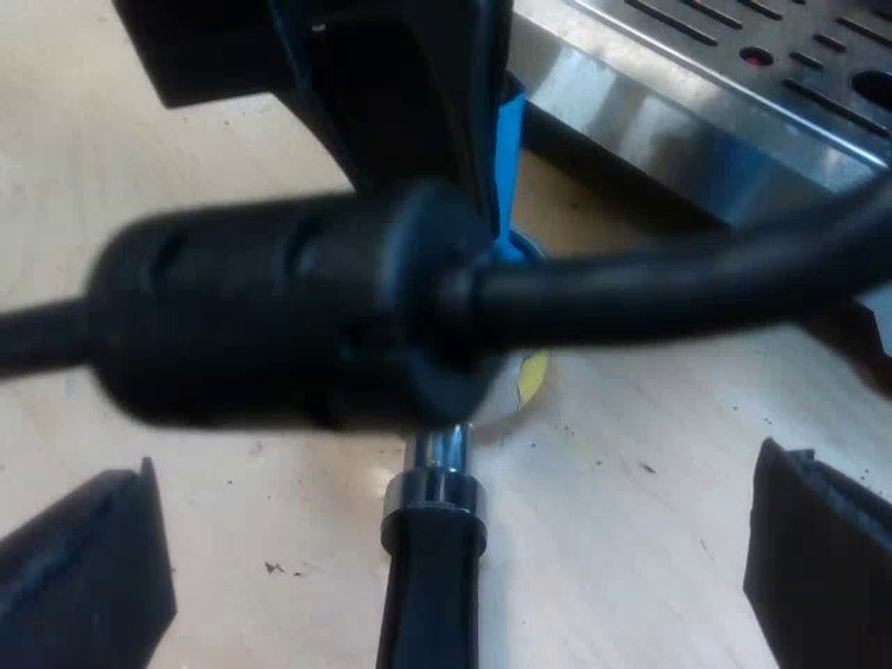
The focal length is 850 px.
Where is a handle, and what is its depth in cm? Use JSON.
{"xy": [435, 544], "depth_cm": 19.6}
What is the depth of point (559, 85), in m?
0.290
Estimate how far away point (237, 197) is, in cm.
30.1
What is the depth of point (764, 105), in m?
0.258
